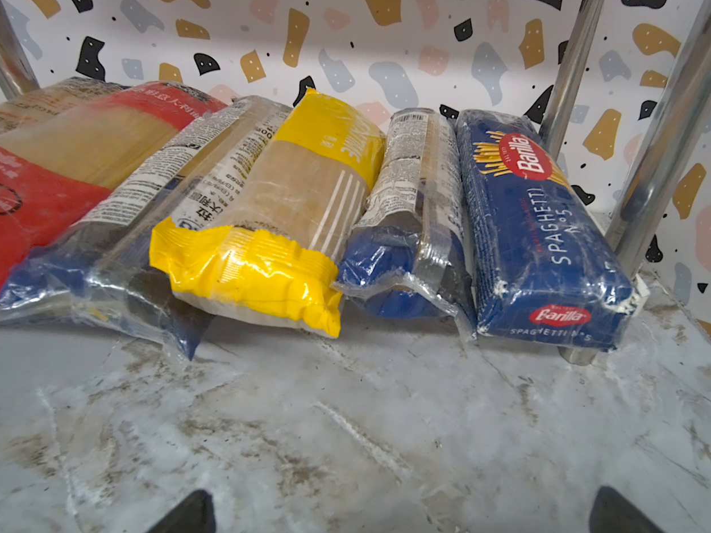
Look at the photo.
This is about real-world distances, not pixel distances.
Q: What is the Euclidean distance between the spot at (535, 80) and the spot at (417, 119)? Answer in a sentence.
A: Going straight from the spot at (535, 80) to the spot at (417, 119) covers 17.8 centimeters.
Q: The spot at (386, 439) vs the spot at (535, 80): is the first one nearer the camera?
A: Yep
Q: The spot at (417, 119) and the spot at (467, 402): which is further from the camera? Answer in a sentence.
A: Of the spot at (417, 119) and the spot at (467, 402), the more remote from the camera is the spot at (417, 119).
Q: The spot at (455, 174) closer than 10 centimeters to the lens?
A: Nope
